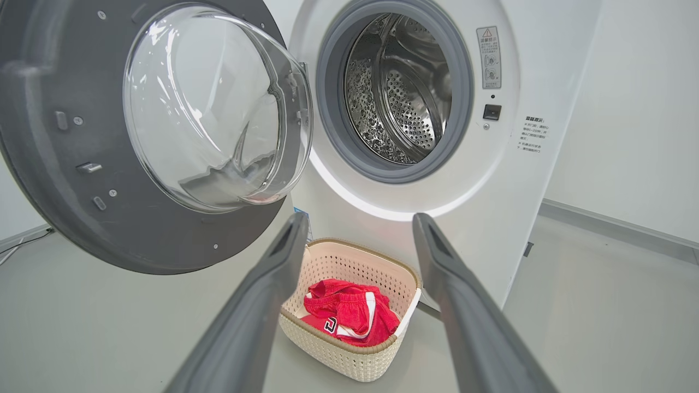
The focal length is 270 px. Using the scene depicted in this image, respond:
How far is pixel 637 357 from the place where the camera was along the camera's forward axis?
0.484m

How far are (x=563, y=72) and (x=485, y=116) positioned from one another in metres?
0.098

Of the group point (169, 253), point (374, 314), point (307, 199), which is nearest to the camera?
point (169, 253)

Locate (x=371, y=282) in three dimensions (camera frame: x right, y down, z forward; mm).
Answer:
(49, 147, 603)

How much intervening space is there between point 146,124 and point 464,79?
0.401 m

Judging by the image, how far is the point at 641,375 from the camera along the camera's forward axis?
45.6 centimetres

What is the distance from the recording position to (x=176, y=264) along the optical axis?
0.328 meters

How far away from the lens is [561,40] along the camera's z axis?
11.17 inches

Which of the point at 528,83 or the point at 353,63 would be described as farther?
the point at 353,63

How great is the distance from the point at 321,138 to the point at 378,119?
5.47 inches

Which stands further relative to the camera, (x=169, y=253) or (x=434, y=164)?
(x=434, y=164)

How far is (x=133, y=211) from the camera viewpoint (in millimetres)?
274

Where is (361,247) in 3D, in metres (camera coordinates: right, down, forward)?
(0.026, 0.066, 0.586)

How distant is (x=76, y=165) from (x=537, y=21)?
48.6 centimetres

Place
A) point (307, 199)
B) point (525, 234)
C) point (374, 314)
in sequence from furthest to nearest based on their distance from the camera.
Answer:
1. point (307, 199)
2. point (374, 314)
3. point (525, 234)

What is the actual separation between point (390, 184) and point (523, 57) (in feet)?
0.918

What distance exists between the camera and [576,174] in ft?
2.623

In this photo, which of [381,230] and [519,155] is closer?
[519,155]

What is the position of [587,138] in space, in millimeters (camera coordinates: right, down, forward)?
(689, -230, 747)

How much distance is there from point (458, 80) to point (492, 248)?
266 millimetres

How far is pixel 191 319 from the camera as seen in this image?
1.991 feet

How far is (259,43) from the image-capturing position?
35.5 cm

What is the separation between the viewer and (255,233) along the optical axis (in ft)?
1.519
